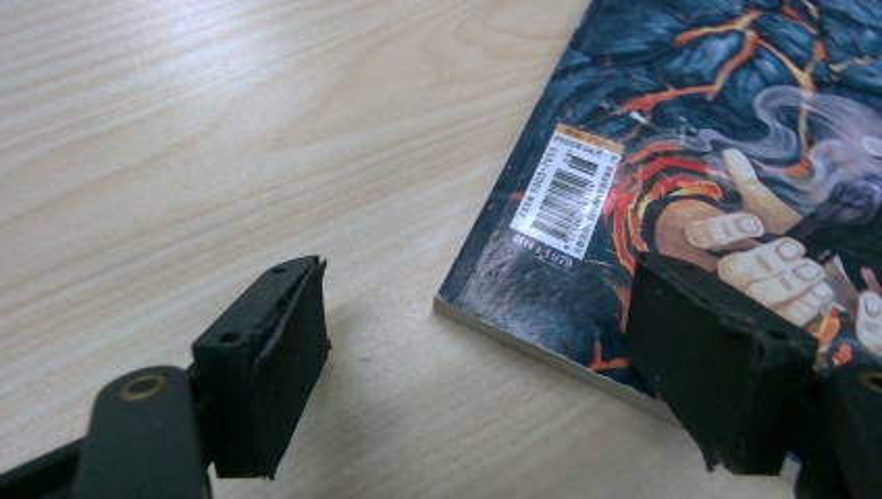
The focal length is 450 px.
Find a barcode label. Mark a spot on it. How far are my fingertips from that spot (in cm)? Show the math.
Where the fingertips would meet: pixel (479, 279), depth: about 11.4 cm
Barcode label: pixel (556, 219), depth: about 10.2 cm
Ahead = object depth - fingertip depth = 10.2 - 11.4 = -1.2 cm
Right of the fingertips: about 1.6 cm
Down from the fingertips: about -1.4 cm
Total distance = sqrt(ahead^2 + right^2 + down^2) = sqrt((-1.2)^2 + 1.6^2 + (-1.4)^2) = 2.4 cm
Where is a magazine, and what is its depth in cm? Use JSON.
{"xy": [695, 154], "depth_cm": 11.5}
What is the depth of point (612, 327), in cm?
9.3
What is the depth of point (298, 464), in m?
0.098
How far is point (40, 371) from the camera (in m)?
0.103
